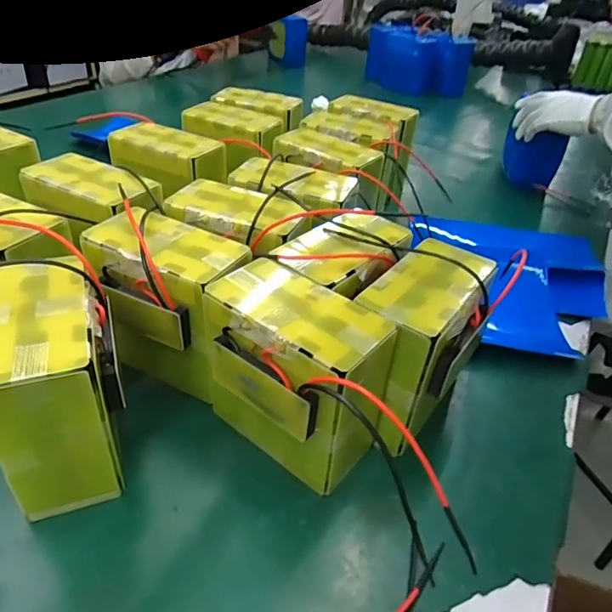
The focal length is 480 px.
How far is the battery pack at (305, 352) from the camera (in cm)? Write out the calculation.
Opposite edges: (202, 301), (382, 396)
True size ≈ 17.0 cm
Size in the image = √((382 - 202)² + (396 - 301)²) = 204 px
Distance = focal length · true size / size in the image = 480 · 17.0 / 204 = 40.0 cm
